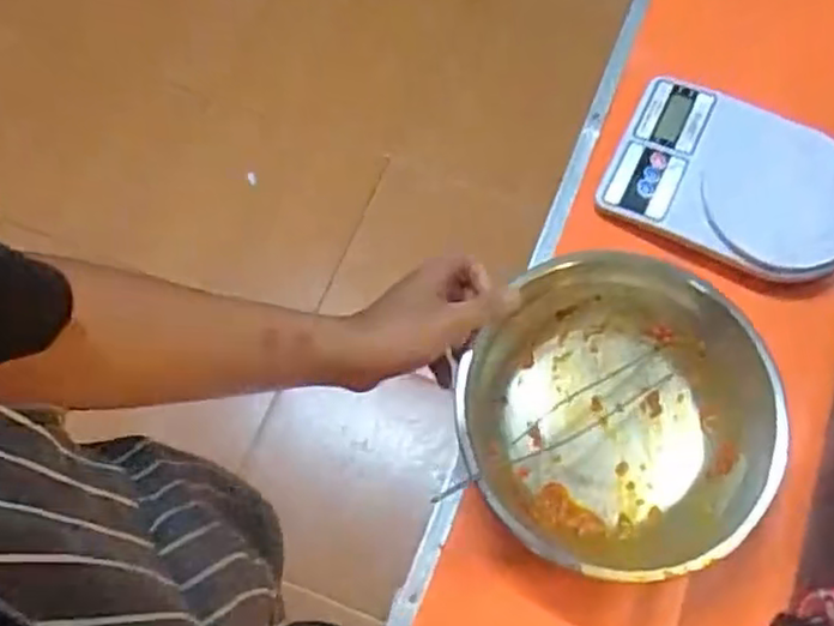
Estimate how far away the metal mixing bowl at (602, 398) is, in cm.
62.8
